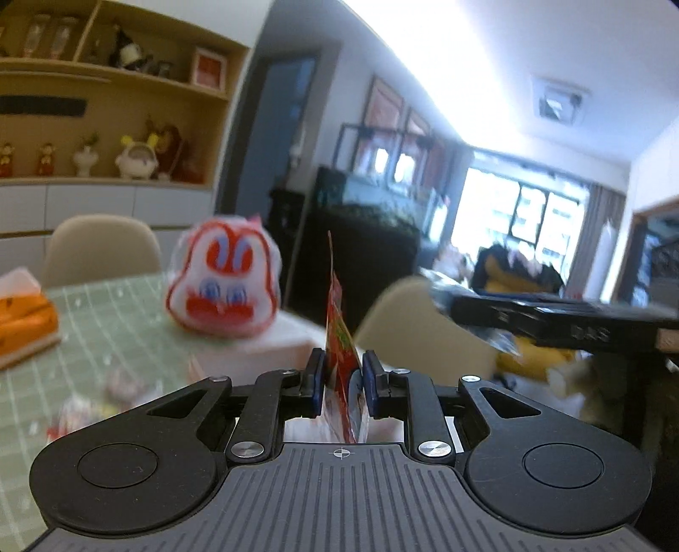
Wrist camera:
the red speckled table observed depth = Red speckled table not visible.
green checked table position in the image = (98, 323)
distance camera to the spot at pixel (532, 50) = 171.0 cm.
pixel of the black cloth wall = Not in view.
